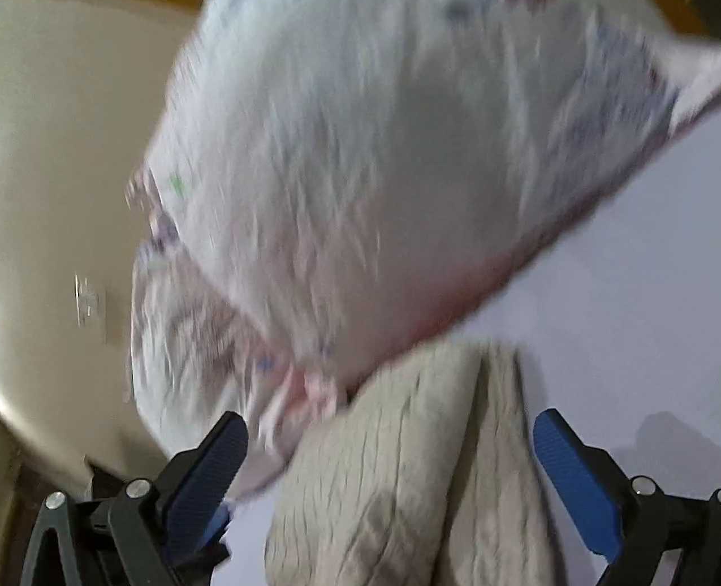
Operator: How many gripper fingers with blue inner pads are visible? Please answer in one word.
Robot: Two
Operator: Which one's further back, the pink patterned pillow at <393, 147> or the spot at pixel <242, 564>?
Robot: The spot at pixel <242, 564>
Operator: Quick one: depth of the spot at pixel <253, 184>?
Robot: 22.6 cm
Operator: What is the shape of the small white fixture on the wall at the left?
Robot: The small fixture on the wall is roughly rectangular.
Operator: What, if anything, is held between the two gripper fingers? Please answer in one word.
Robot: Nothing
